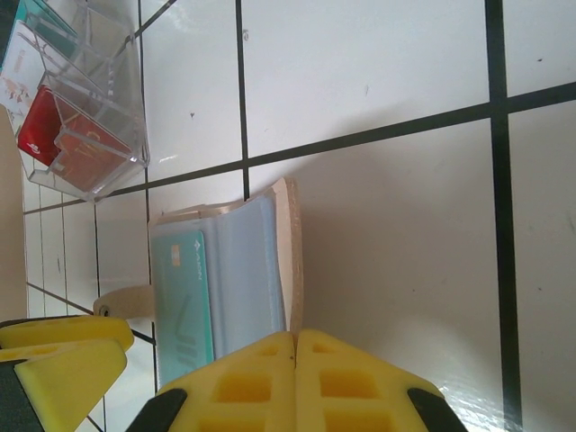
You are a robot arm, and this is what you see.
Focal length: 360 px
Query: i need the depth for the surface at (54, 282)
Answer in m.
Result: Approximately 0.396 m.
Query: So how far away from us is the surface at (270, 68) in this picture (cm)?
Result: Approximately 14.4 cm.
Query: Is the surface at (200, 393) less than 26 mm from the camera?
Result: No.
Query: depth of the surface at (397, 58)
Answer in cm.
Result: Approximately 10.6 cm.
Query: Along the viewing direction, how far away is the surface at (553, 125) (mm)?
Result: Approximately 80 mm.
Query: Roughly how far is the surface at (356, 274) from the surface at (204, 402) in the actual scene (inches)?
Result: Approximately 2.8 in.
